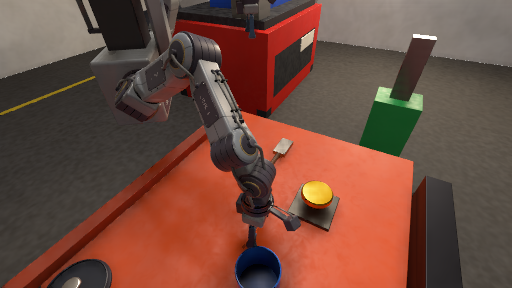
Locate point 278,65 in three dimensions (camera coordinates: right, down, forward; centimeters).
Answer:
(22.3, -77.8, 232.4)

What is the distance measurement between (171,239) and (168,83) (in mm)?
367

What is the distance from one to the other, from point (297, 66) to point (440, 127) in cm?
162.4

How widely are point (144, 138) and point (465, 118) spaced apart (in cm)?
327.5

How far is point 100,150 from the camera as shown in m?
2.127

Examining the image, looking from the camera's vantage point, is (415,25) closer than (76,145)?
No

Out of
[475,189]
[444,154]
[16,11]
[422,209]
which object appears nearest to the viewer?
[422,209]

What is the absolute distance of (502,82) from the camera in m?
3.082

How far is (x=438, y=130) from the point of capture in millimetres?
2296

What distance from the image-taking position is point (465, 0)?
10.890 feet

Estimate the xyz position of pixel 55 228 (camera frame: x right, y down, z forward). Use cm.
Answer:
(-131.1, 55.2, 153.2)

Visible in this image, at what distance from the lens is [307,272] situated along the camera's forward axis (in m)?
0.506

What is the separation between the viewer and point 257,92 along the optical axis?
2.331 meters

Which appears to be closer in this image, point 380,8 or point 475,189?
point 475,189

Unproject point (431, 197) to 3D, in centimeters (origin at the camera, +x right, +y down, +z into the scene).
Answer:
(43.5, 13.3, 58.1)

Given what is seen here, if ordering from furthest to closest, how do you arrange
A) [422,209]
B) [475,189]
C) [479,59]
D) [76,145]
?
1. [479,59]
2. [76,145]
3. [475,189]
4. [422,209]

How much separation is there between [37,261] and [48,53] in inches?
183.22

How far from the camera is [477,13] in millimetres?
3334

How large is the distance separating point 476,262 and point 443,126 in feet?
4.787

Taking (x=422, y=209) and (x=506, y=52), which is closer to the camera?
(x=422, y=209)

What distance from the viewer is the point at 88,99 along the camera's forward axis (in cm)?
286.3

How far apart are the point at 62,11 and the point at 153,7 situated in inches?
177.63

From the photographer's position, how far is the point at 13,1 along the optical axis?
3251 millimetres
